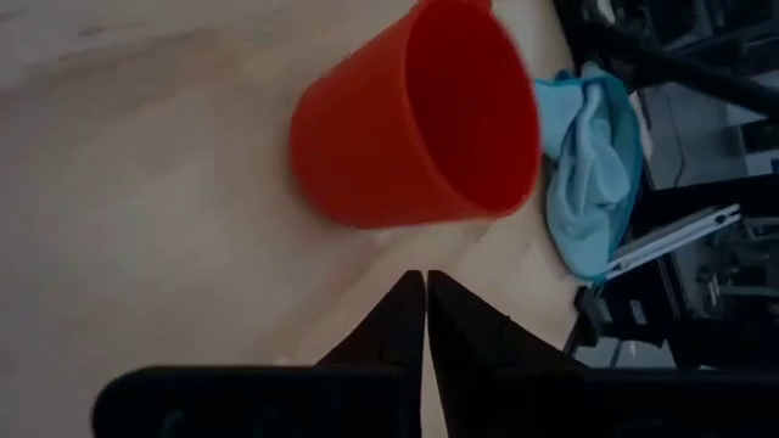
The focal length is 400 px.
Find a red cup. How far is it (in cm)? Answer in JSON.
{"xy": [409, 158], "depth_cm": 13.0}
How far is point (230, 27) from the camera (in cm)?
18.1
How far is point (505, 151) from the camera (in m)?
0.184
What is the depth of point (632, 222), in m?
0.463
